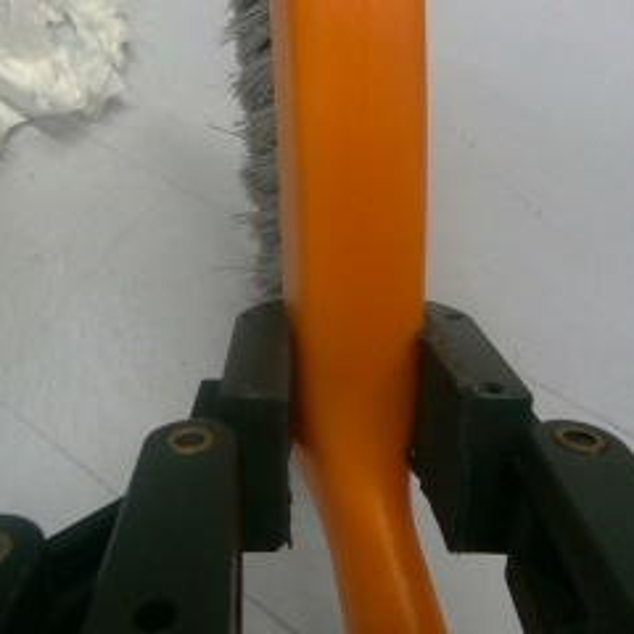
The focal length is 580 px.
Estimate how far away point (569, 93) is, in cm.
21.4
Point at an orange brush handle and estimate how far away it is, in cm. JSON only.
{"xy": [347, 43], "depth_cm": 8.1}
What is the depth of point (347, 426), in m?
0.093
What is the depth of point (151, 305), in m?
0.186
